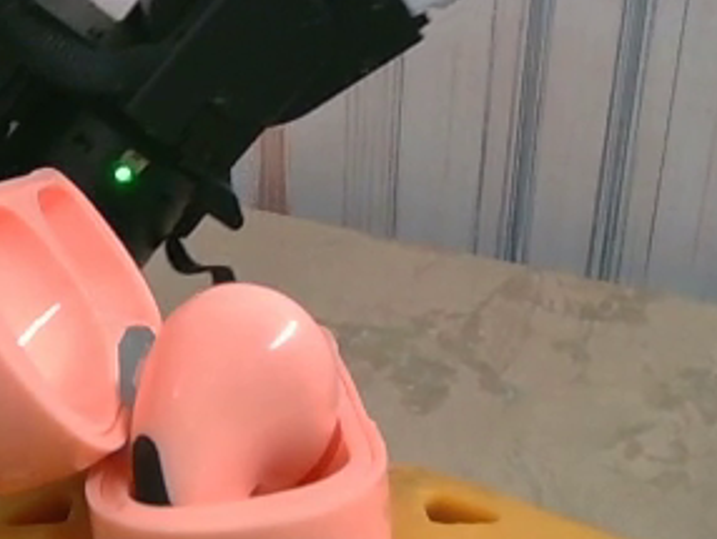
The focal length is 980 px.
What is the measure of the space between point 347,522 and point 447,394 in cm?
55.0

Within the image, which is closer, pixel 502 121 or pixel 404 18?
pixel 404 18

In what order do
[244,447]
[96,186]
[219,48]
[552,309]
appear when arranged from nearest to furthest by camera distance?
[244,447] < [219,48] < [96,186] < [552,309]

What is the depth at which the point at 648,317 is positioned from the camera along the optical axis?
70.9 cm

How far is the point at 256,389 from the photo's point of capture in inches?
2.72

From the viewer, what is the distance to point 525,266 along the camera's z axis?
767 millimetres

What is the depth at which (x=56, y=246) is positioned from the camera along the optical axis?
8.0 centimetres

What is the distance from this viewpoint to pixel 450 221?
2.813 feet

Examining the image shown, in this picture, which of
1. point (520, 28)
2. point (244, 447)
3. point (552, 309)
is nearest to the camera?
point (244, 447)

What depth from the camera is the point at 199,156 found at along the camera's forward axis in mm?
255

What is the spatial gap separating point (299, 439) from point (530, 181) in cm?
76.4

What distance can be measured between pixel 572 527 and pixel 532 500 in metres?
0.466

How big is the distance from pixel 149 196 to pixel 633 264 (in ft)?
2.011

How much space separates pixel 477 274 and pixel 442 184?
0.123 m

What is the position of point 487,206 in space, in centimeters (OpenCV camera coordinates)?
(10.7, -5.4, 83.8)

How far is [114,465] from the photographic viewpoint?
0.070 meters

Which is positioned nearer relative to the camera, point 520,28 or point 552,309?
point 552,309

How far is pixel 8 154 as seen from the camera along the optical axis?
265 millimetres

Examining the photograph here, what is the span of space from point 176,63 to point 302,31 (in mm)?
33

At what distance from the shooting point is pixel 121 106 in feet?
0.821

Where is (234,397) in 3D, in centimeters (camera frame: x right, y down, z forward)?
(-0.9, 0.9, 6.9)

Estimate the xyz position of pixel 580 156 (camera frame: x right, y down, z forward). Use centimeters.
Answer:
(17.4, -9.1, 79.3)

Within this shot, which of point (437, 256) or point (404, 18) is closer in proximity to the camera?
point (404, 18)
